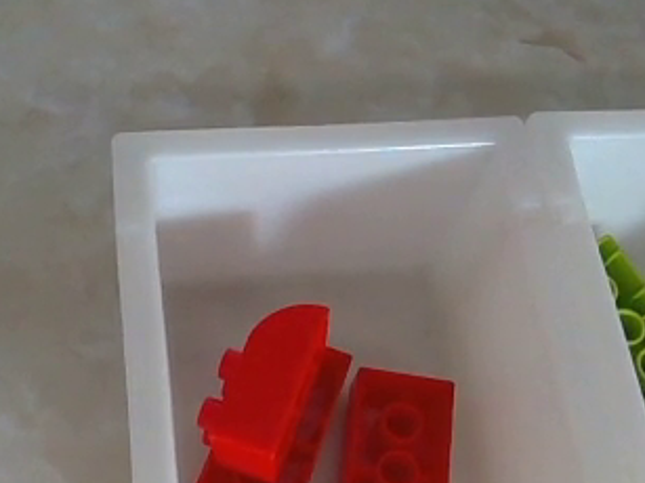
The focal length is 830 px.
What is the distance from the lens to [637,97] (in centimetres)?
37.3

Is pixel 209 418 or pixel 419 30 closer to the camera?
pixel 209 418

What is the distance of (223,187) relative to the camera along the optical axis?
0.775ft

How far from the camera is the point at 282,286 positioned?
0.950ft

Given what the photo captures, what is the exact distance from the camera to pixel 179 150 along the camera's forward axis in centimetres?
23.1

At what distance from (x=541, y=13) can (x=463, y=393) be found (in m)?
0.193

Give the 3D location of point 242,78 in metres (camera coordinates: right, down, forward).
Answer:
(-0.033, -0.065, 0.348)

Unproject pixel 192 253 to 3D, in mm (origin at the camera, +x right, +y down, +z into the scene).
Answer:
(-41, 4, 258)

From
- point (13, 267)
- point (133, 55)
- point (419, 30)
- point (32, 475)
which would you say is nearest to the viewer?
point (32, 475)

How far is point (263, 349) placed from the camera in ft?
0.764

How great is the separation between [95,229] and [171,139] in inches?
3.38

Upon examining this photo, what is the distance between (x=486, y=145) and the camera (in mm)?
247

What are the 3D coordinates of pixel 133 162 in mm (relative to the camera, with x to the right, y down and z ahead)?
(-52, -21, 228)

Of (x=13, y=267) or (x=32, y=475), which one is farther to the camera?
(x=13, y=267)

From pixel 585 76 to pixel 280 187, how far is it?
0.624 ft

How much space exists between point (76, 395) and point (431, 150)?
0.141 metres

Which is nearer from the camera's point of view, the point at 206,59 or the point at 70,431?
the point at 70,431

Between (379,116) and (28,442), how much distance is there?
0.187 meters

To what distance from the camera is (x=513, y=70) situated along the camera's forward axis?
37.0 cm

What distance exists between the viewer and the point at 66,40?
34.4cm

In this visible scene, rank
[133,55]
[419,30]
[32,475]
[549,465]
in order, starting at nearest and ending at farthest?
[549,465]
[32,475]
[133,55]
[419,30]

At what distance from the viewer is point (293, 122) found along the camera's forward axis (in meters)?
0.341

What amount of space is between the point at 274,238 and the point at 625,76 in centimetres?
20.0
